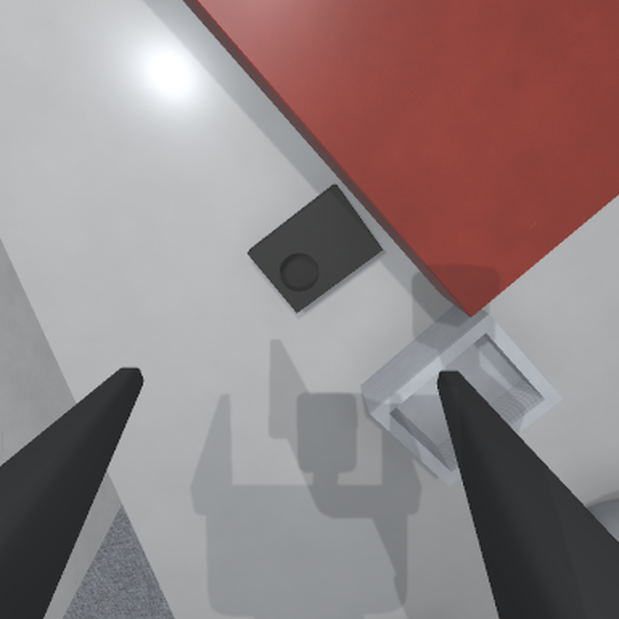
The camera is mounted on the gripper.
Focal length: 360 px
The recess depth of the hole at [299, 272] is 0.4 inches.
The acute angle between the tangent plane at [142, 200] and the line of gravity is 90 deg.
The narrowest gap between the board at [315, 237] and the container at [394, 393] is 2.6 inches.
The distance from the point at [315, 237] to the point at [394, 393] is 4.1 inches.
